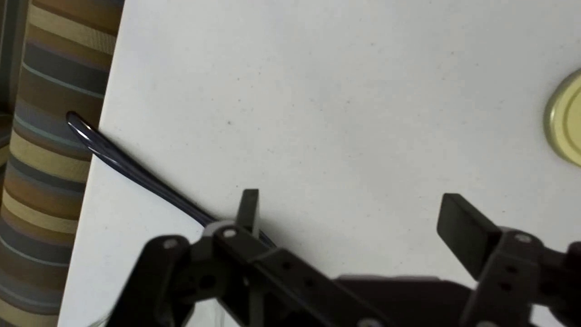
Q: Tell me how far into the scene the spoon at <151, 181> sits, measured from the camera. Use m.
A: Around 0.267 m.
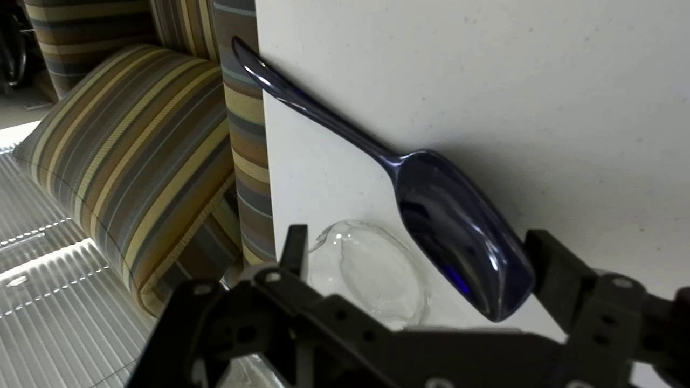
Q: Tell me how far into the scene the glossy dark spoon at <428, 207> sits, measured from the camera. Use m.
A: Around 0.184 m.
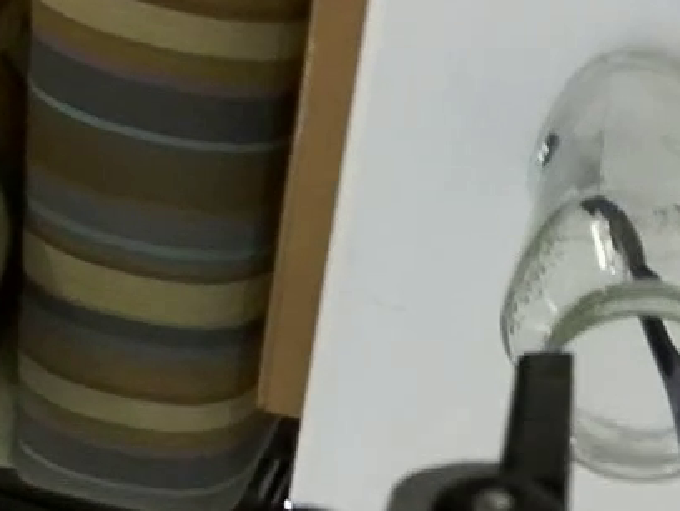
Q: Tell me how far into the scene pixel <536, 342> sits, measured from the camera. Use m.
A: Around 0.353 m.
